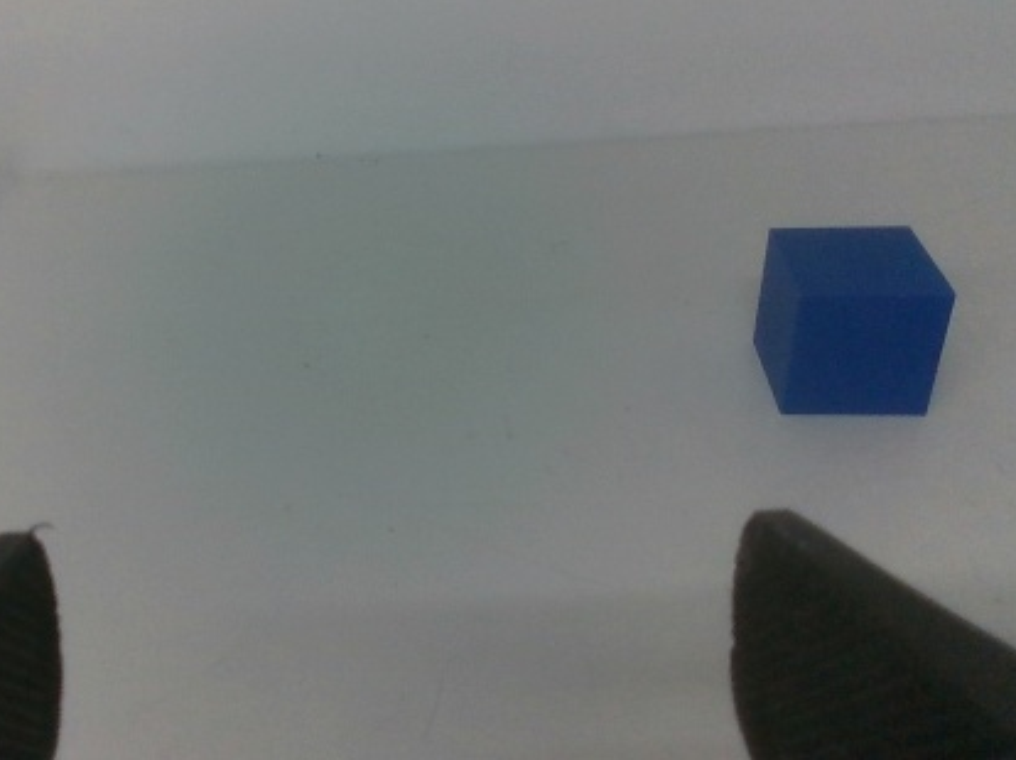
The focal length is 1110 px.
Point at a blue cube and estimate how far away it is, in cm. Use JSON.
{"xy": [850, 319], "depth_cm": 38.6}
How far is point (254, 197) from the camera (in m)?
0.600
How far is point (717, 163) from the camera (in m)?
0.592
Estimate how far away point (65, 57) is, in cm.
61.0
